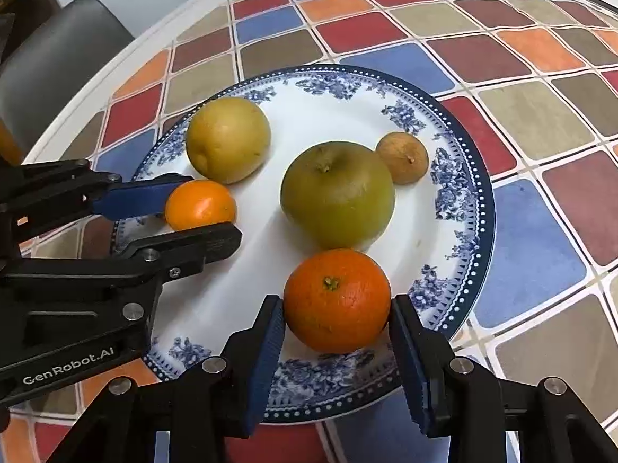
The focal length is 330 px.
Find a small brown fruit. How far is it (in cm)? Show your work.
Pixel: (402, 157)
Opposite edges: (390, 132), (419, 181)
Size in pixels = √((419 − 390)² + (181 − 132)²) = 57 px
Physical size ≈ 2.8 cm
Depth = focal length × physical size / size in pixels = 330 × 2.8 / 57 = 16.2 cm
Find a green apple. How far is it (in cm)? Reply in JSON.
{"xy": [337, 196], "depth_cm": 12.3}
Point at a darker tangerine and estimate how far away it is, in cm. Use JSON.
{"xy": [337, 302], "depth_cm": 11.0}
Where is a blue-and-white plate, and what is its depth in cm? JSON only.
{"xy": [459, 190], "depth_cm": 15.3}
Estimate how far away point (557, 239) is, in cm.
14.4
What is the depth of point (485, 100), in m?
0.198
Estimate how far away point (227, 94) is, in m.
0.218
